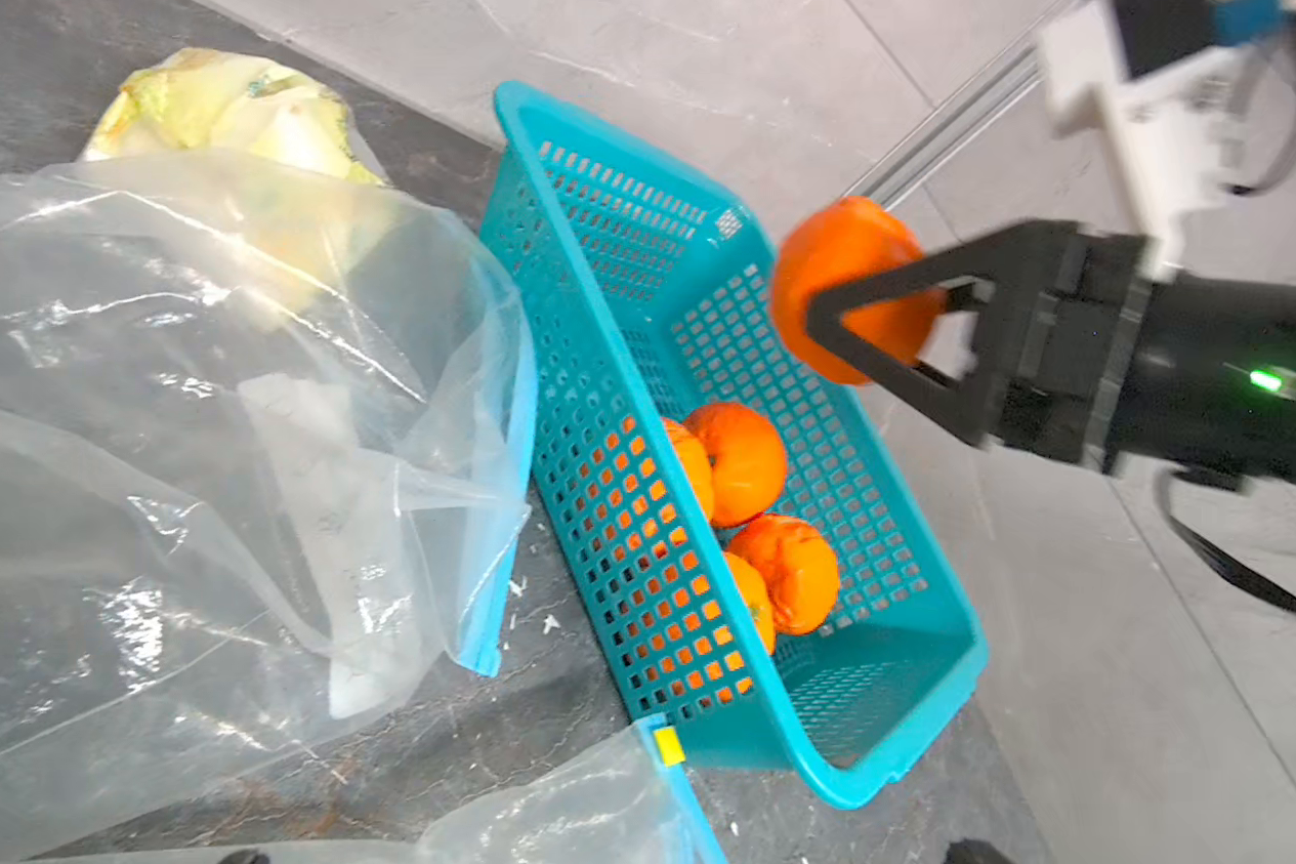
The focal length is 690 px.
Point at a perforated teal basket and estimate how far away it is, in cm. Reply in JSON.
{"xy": [627, 243], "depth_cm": 48.7}
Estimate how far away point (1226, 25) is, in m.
0.211
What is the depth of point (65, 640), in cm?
20.0
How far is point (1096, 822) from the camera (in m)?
0.662
